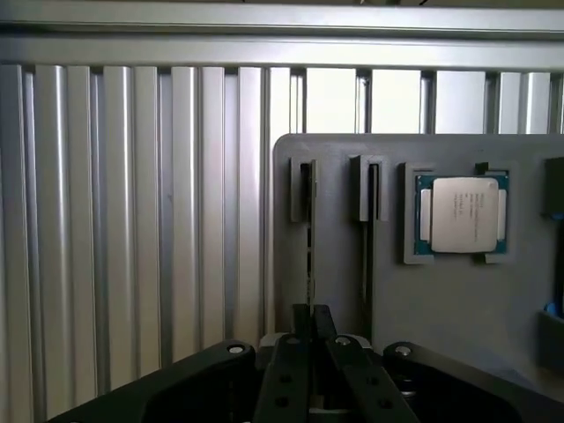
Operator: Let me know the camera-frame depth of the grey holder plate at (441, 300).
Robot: 0.207 m.
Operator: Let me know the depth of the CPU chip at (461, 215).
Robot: 0.192 m.
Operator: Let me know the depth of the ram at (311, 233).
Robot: 0.200 m.
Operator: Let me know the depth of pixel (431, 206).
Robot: 0.192 m.
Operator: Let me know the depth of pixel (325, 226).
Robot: 0.205 m.
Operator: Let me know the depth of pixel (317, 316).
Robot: 0.136 m.
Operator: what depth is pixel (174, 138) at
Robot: 0.209 m.
